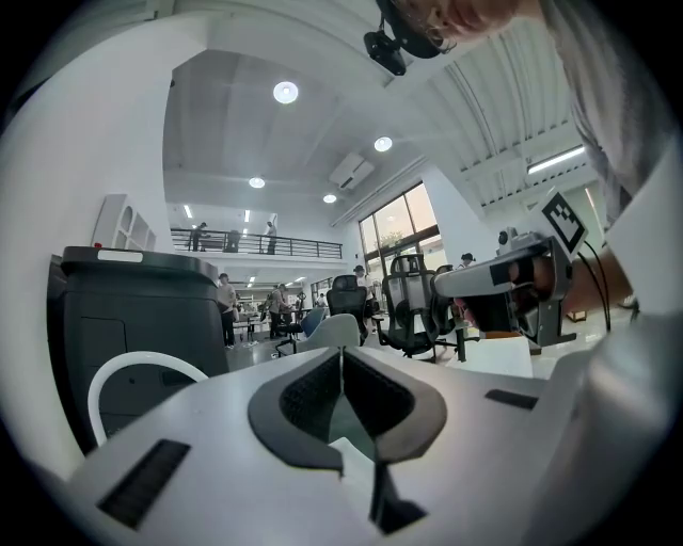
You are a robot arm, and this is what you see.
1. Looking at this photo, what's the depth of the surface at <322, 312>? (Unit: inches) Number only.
66.8
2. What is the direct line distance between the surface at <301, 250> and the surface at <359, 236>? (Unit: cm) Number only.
245.3
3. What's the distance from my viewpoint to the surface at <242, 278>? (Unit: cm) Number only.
532.9
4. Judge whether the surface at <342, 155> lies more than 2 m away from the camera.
Yes
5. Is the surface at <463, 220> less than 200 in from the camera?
Yes
